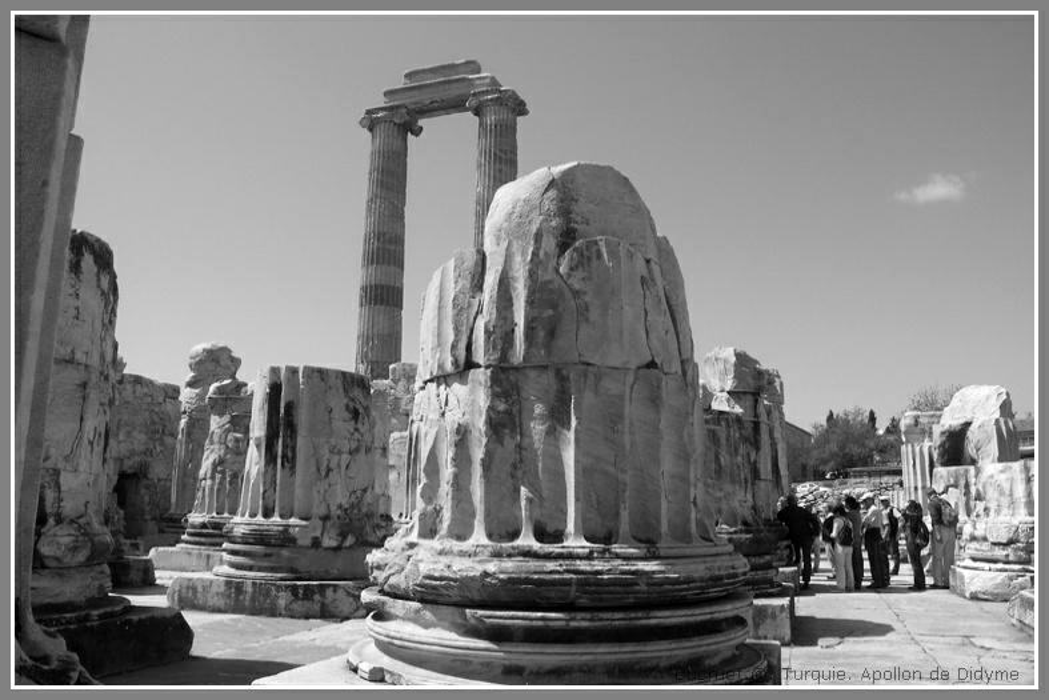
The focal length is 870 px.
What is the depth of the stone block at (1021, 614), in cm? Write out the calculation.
Edge pixels: (1030, 589), (1030, 634)
Actual size: about 36.1 cm
Size in the image = 634 - 589 = 45 px
Depth = focal length * actual size / size in the image = 870 * 36.1 / 45 = 697.9 cm
